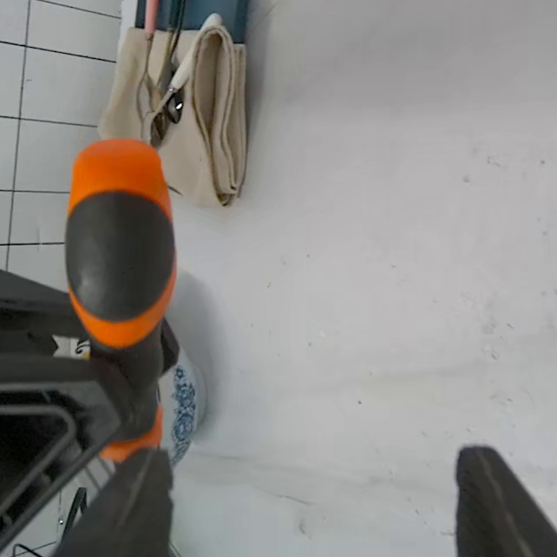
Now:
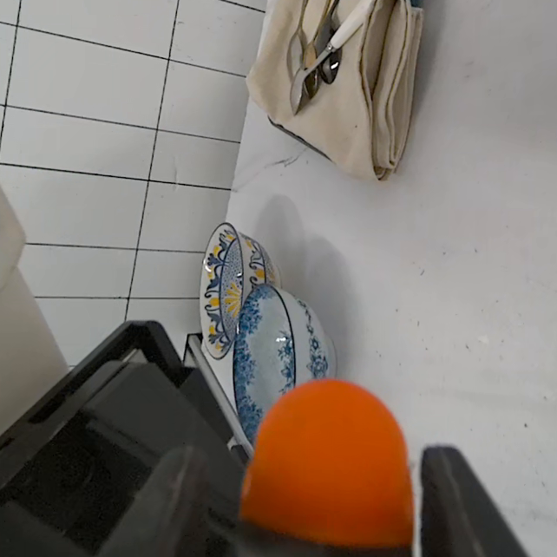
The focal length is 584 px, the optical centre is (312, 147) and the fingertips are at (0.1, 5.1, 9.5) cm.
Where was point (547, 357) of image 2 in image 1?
[368, 337]
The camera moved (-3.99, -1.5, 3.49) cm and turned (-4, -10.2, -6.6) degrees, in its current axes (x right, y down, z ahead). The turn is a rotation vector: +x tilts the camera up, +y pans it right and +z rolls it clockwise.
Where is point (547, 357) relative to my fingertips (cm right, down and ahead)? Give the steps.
In image 1: (368, 337)
Lens distortion: small
Corrected for the turn = (368, 337) rotated by (4, 10.2, 6.6) degrees = (453, 309)
Shift in x = 453 - 547 = -94 px
Pixels from centre = 453 - 312 = 141 px
Depth = (focal length × move right - pixels from centre × move ahead) / shift = (584 × (-3.99) - 141 × 3.49) / (-94) = (-2330.16 - 492.09) / (-94) = -2822.25 / (-94) = 30.0 cm
Right of the camera ≈ 12.1 cm
Down from the camera ≈ 10.1 cm
Offset = (right, down, depth) - fingertips = (12.1, 10.1, 30.0) - (0.1, 5.1, 9.5) = (12.0, 5.0, 20.5) cm
Would the fingertips close on that exact spot? no
